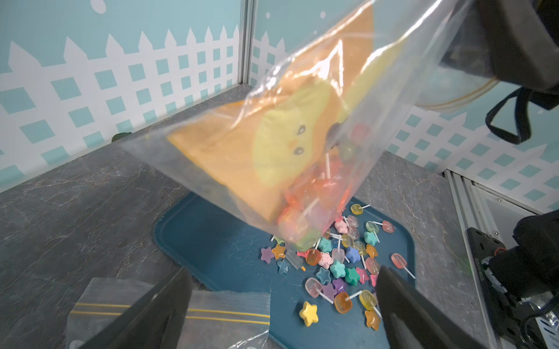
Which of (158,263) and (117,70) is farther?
(117,70)

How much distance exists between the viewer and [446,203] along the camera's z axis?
483 millimetres

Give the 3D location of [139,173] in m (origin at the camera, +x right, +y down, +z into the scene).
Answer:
(-0.261, 0.007, 0.354)

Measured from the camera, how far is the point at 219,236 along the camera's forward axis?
0.302m

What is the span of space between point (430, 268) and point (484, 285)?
0.096m

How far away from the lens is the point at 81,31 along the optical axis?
321 mm

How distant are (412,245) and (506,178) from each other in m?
0.443

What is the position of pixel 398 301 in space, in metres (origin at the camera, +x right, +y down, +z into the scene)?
(0.047, 0.050, 0.079)

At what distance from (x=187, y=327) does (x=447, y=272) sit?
16.51 inches

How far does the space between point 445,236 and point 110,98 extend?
0.743m

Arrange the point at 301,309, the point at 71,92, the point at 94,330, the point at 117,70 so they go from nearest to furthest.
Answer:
the point at 94,330 < the point at 301,309 < the point at 71,92 < the point at 117,70

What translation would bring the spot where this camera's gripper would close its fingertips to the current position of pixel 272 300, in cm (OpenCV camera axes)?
(-1.4, 11.2, 16.2)

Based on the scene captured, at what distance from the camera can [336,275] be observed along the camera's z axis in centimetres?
28.8

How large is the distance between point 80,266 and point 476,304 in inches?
22.93

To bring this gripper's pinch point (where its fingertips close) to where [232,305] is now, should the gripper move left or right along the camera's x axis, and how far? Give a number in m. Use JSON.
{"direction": "left", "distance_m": 0.051}

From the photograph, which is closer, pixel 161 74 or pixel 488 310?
pixel 488 310

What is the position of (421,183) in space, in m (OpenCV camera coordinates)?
(0.371, 0.035, 0.521)

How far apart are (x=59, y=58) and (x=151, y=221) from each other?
0.288 metres

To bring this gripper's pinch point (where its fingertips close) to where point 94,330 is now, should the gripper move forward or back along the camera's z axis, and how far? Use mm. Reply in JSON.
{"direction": "forward", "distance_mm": 78}

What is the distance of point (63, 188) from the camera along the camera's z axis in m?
0.305

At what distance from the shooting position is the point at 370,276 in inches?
12.15

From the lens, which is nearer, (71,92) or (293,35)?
(71,92)

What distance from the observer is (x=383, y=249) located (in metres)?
0.349

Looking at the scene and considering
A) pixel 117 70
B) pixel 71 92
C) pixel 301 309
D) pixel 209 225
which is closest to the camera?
pixel 301 309

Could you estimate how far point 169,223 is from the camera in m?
0.299

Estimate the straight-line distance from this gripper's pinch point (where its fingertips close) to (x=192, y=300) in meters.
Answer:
0.154

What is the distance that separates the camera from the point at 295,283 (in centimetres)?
27.8
